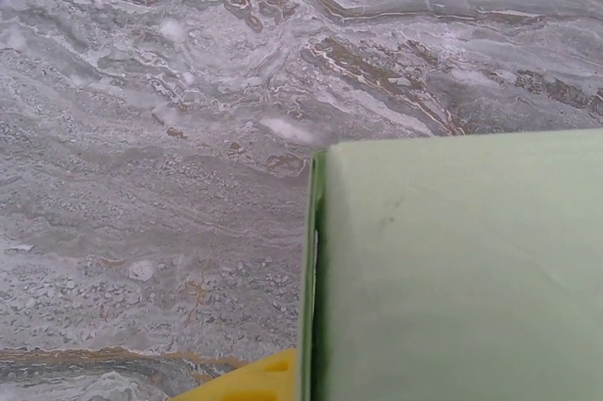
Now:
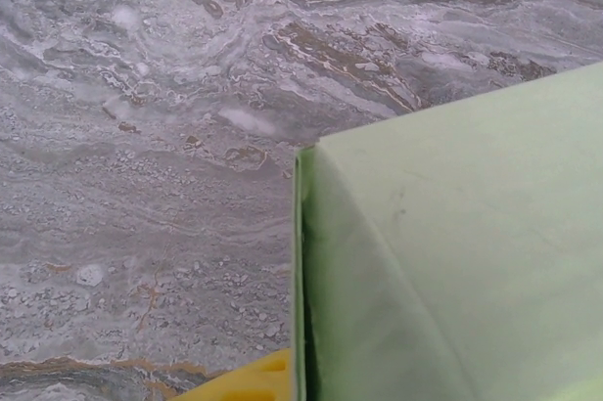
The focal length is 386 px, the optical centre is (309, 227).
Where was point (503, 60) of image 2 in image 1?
[530, 78]
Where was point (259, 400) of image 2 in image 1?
on the gripper
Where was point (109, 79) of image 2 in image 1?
[157, 87]
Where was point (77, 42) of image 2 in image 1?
[128, 52]
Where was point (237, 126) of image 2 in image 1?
[277, 135]
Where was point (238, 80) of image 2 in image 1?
[277, 91]
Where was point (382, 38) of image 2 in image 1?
[413, 54]
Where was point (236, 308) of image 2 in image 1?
[278, 307]
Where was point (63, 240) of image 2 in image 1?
[116, 236]
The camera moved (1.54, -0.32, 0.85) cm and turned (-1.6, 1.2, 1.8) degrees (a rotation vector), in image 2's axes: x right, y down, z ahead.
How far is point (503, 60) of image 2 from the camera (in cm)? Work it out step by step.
Same point in image 1: (530, 78)
Lens distortion: small
Without the rotation = (530, 78) rotated by (1.6, -1.2, -1.8) degrees = (517, 61)
Parallax in x = 517 - 503 = 14 px
Pixels from centre = 517 - 309 = 208 px
Depth = (focal length × move right - pixels from centre × move ahead) / parallax = (386 × 1.54 - 208 × 0.85) / 14 = (594.44 - 176.8) / 14 = 417.64 / 14 = 29.8 cm
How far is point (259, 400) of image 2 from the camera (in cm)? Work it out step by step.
Same point in image 1: it moves with the camera, so can't triangulate
Depth by eye ≈ 7.0 cm
